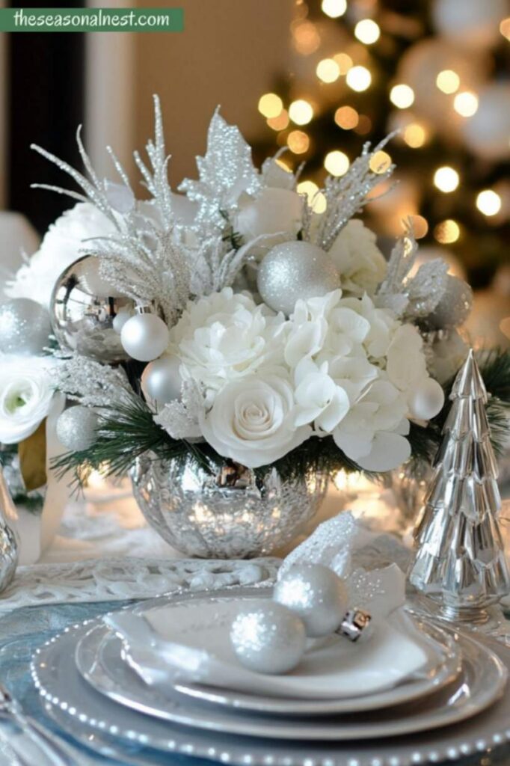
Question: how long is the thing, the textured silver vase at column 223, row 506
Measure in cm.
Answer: Around 15.2 cm.

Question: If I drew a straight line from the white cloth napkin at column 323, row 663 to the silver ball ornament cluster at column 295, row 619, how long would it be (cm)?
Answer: Around 3.7 cm.

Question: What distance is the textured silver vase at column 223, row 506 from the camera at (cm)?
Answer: Around 125.0 cm.

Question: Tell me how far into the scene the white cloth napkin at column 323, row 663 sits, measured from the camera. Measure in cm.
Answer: Around 91.6 cm.

